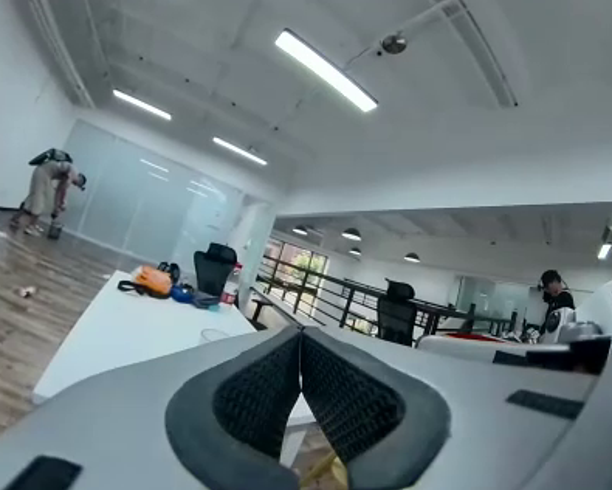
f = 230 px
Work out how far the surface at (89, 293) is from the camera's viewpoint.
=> about 2.22 m
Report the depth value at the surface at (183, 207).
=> about 5.25 m
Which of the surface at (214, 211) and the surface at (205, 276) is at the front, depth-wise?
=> the surface at (205, 276)
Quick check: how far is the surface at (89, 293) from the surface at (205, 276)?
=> about 1.70 m
